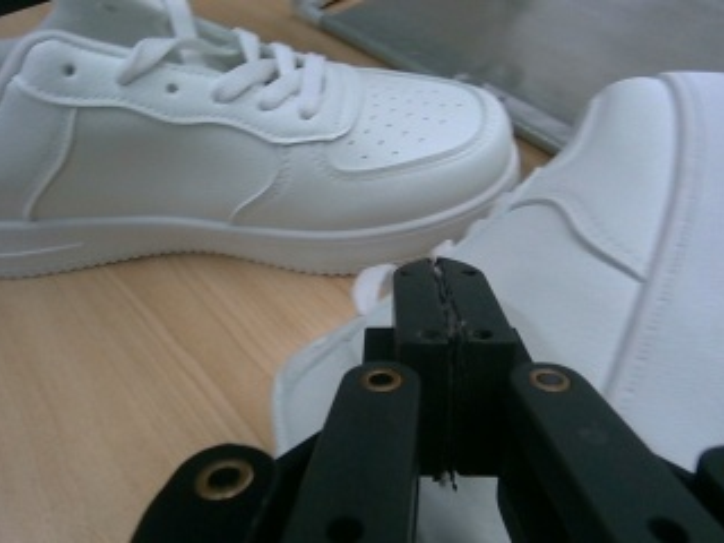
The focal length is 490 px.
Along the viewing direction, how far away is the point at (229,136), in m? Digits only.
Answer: 0.19
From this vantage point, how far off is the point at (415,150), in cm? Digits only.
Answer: 20
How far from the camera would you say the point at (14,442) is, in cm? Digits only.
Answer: 19
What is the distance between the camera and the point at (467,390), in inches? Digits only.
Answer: 3
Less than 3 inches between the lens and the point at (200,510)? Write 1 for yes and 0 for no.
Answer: 1
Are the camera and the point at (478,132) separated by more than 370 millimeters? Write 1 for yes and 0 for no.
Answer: 0
